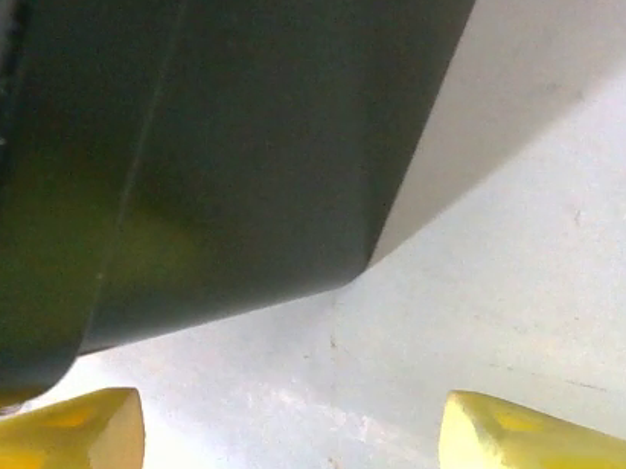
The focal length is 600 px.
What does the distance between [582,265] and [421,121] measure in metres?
0.037

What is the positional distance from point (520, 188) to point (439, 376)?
0.123 feet

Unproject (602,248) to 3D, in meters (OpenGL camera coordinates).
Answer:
(0.046, -0.002, -0.098)

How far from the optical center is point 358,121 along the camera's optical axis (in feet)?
0.295

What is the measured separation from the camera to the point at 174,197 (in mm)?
65

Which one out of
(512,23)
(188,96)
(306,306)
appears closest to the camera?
(188,96)

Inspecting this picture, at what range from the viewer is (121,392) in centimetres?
8.8

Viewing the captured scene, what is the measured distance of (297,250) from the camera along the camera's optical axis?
0.093 m

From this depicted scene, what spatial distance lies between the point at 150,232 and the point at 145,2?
26 mm

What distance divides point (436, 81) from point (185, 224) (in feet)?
0.196

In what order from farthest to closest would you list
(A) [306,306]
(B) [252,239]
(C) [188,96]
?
(A) [306,306]
(B) [252,239]
(C) [188,96]

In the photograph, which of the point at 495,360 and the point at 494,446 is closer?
the point at 494,446

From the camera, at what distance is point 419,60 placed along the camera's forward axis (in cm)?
9.8

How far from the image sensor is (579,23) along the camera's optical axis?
0.319 ft

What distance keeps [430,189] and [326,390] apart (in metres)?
0.047

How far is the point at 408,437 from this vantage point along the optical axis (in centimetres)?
11.6

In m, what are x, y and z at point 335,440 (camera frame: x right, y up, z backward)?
(0.005, -0.042, -0.125)

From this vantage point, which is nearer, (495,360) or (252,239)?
(252,239)

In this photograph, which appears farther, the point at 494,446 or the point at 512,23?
the point at 512,23

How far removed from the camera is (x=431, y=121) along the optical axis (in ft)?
0.363

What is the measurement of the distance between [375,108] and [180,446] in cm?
9.9

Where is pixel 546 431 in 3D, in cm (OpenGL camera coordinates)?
(3.0, -2.5, -8.0)

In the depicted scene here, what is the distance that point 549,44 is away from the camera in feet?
0.327
